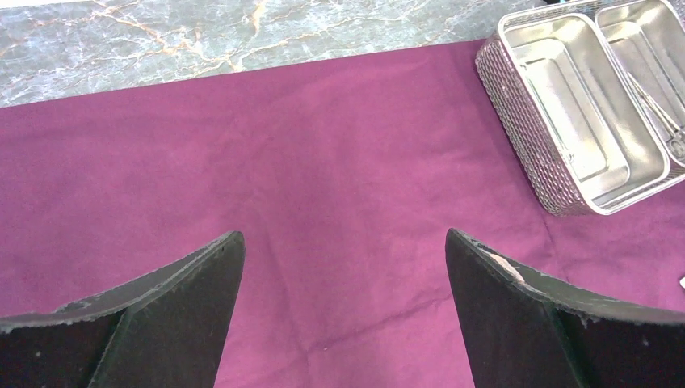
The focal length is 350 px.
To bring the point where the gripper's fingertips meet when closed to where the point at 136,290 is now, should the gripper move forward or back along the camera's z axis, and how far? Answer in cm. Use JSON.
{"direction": "back", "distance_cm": 6.3}

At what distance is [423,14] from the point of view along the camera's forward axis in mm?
463

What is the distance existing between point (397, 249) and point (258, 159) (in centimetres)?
17.5

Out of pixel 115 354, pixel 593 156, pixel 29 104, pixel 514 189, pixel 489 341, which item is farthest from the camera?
pixel 593 156

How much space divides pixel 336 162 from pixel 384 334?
0.18m

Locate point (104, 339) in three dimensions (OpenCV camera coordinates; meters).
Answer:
(-0.045, 0.026, 0.063)

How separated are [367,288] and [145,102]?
296 millimetres

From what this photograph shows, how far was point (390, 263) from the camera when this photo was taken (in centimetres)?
36.8

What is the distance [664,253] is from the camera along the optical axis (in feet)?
1.47

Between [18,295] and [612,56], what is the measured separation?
0.69 meters

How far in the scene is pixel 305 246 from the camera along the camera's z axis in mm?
354

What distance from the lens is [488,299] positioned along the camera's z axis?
103 mm

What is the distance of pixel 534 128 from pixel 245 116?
0.32m

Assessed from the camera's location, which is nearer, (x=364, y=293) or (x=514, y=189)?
(x=364, y=293)

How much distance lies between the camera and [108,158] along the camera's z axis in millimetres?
333

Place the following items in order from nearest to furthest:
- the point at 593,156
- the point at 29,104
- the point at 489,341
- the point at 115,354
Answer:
the point at 115,354 < the point at 489,341 < the point at 29,104 < the point at 593,156

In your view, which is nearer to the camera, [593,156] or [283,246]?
[283,246]

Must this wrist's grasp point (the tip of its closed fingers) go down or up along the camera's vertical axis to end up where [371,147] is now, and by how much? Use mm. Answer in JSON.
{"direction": "up", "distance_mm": 73}

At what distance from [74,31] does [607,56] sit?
62.4 cm

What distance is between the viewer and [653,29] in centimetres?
52.9

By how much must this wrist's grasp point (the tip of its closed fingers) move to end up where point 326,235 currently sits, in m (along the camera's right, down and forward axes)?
(-0.020, 0.023, 0.212)

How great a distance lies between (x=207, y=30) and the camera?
0.39 meters

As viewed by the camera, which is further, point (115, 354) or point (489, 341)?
point (489, 341)

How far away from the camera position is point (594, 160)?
1.495ft

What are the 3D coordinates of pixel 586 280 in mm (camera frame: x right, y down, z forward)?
(286, 102, 414)

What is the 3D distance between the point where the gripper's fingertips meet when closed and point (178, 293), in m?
0.07

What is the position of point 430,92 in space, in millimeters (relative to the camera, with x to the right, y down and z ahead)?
(103, -127, 433)
